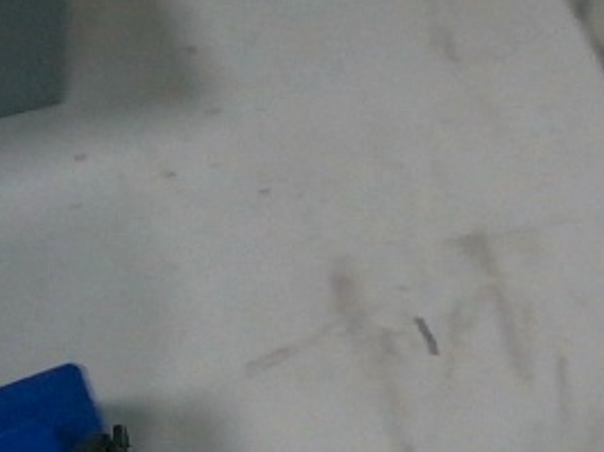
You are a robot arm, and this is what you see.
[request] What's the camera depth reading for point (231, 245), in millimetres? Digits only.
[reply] 317
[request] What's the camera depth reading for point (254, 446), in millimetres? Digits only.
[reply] 296
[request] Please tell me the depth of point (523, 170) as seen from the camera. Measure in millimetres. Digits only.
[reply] 363
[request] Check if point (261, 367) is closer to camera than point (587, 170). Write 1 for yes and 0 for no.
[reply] 1
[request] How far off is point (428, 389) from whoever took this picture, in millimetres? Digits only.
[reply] 320
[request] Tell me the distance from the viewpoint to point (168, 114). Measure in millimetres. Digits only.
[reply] 327
